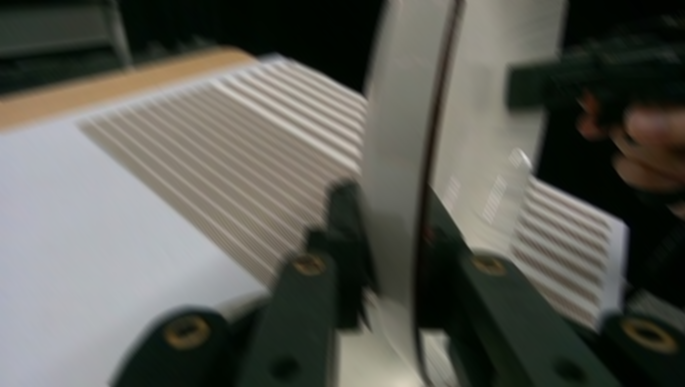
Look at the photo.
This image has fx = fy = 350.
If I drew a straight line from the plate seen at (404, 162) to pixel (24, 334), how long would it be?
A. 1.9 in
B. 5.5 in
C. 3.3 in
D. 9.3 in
D.
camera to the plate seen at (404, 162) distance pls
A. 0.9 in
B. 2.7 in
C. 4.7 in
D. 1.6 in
B.
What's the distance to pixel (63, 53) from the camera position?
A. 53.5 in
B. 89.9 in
A.
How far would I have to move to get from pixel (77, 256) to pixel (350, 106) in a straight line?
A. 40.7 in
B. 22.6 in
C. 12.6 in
C.
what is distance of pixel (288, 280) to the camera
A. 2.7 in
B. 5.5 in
A.
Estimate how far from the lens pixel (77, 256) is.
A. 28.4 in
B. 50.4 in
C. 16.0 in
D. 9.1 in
D.
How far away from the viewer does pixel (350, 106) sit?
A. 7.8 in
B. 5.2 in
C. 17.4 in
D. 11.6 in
C.
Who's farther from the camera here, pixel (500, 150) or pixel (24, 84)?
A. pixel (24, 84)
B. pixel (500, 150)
A.
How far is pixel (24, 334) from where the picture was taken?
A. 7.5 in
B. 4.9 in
A.
